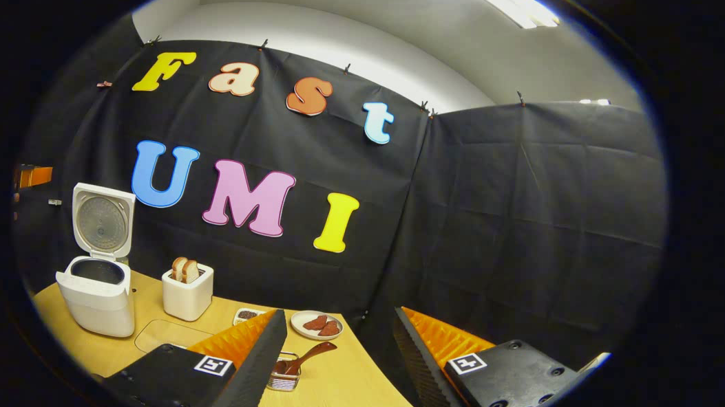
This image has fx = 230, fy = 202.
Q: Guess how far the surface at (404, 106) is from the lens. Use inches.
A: Maybe 48.7 in.
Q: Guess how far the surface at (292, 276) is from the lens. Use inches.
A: Maybe 35.9 in.
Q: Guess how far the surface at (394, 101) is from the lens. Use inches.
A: Maybe 47.4 in.
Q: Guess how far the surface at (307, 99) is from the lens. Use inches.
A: Maybe 37.8 in.
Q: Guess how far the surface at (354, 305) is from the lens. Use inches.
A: Maybe 41.7 in.
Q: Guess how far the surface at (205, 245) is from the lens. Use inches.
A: Maybe 29.1 in.
